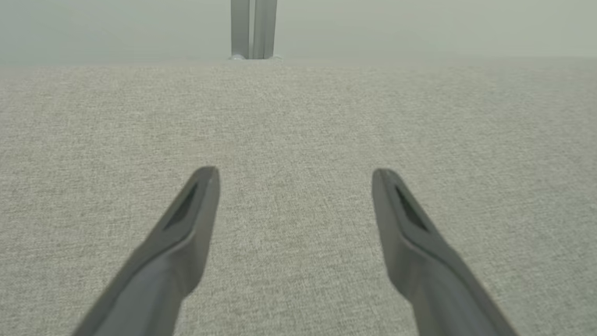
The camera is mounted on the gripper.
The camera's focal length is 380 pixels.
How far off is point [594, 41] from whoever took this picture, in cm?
93 cm
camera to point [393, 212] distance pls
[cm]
9 cm
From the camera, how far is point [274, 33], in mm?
693 mm
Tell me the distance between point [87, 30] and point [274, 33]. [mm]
319 mm
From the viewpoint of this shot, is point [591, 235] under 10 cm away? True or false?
false
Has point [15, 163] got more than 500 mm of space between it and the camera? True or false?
false
